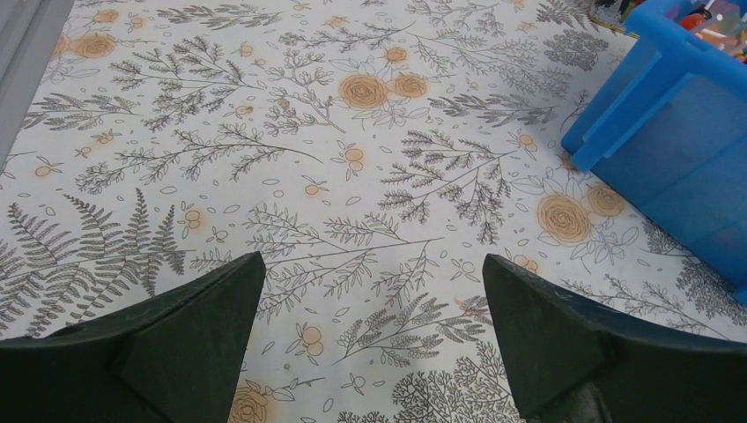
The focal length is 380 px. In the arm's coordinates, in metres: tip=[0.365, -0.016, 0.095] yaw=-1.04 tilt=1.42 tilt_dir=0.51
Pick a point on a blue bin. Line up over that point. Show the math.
Blue bin: pixel (657, 134)
Going straight down, the gripper lands at: (358, 322)
Gap right in the image ≈ 0.182 m
Gap up in the image ≈ 0.104 m
Image right, in the arm's axes = (cos(yaw), sin(yaw)) = (cos(-1.04), sin(-1.04)) = (0.506, -0.862)
Image up, in the arm's axes = (-sin(yaw), cos(yaw)) = (0.862, 0.506)
Move = gap right × image right + gap up × image up = 0.182 × (0.506, -0.862) + 0.104 × (0.862, 0.506) = (0.182, -0.104) m
Goal = tip + move = (0.365, -0.016) + (0.182, -0.104) = (0.547, -0.120) m
Length of the move = √(0.182² + (-0.104)²) = 0.210 m
Lined up to begin with (within 0.02 m)? 0.210 ≥ 0.02, so no
